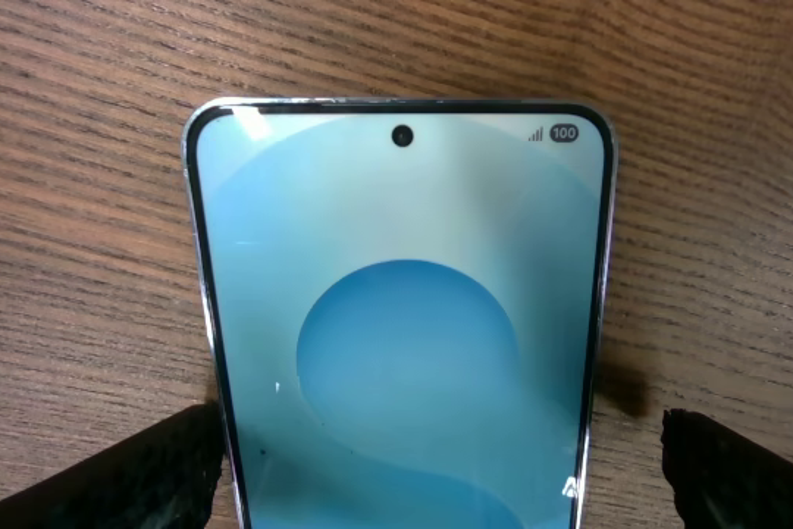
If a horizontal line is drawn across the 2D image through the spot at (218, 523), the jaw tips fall above it.
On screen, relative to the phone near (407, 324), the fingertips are lower.
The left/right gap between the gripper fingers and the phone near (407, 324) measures 0.7 centimeters left.
